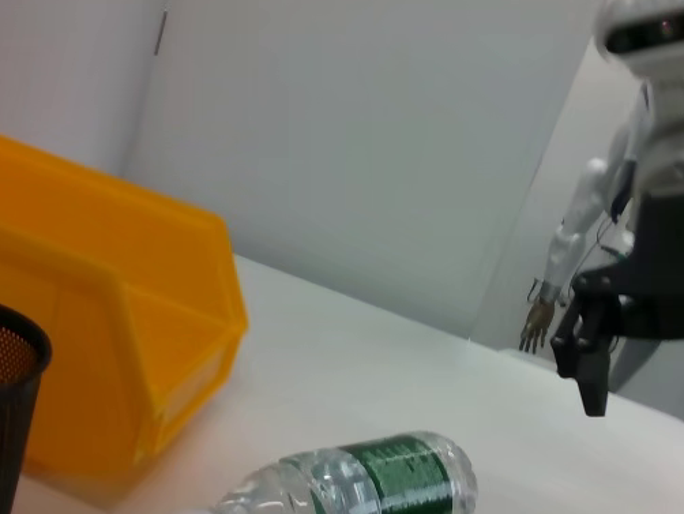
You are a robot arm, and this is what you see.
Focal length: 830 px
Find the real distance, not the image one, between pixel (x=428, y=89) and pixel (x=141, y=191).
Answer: 0.41 metres
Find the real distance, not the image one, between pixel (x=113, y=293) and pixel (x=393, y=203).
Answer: 0.52 metres
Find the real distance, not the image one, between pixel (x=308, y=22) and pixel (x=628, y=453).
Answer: 0.50 metres
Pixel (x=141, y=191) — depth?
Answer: 0.51 metres
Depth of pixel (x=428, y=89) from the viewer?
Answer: 0.83 metres
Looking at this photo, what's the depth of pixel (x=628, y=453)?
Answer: 0.67 metres
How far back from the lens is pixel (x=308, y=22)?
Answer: 0.83 metres
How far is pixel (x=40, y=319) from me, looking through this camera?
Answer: 0.39 metres
